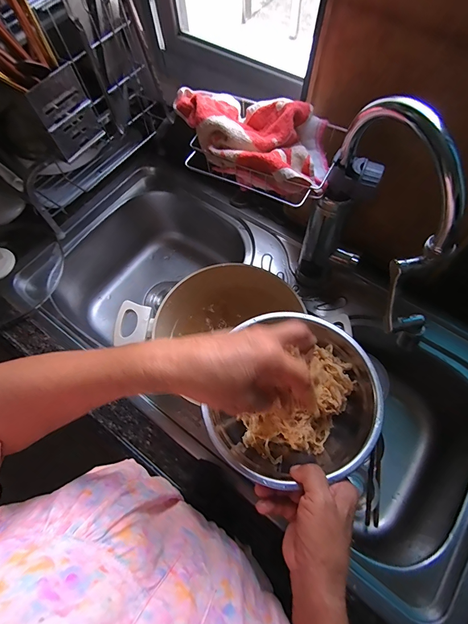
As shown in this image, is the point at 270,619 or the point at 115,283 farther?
the point at 115,283

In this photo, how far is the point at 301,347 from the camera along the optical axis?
0.983 feet

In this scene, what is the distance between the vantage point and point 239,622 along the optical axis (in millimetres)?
249

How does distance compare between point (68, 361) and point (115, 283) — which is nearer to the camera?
point (68, 361)

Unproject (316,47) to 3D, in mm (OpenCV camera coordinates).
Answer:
(101, -321, 411)

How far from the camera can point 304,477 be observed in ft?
0.992

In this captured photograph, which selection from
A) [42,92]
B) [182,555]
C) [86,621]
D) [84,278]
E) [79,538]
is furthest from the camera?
[84,278]

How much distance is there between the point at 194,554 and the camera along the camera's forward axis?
11.25 inches

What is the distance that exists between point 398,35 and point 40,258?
66.0cm

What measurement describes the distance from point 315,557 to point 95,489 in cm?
18.2

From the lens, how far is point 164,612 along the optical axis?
21.5cm

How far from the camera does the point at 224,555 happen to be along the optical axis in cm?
30.9

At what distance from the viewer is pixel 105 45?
0.515 m

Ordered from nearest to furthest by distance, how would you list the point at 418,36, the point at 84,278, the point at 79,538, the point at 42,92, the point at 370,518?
the point at 79,538 → the point at 418,36 → the point at 42,92 → the point at 370,518 → the point at 84,278

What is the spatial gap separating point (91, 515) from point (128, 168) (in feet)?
2.268

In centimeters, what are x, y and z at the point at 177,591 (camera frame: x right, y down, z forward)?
(-4.0, 19.6, 23.7)

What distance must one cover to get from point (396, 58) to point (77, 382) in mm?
460

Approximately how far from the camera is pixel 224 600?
0.261 metres

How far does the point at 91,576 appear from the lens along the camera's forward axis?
205 millimetres

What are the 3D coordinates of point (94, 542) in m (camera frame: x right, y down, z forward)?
(-0.094, 0.155, 0.227)

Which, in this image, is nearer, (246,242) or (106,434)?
(106,434)

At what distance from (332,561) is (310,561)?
17 mm

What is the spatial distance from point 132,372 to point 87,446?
0.319 metres
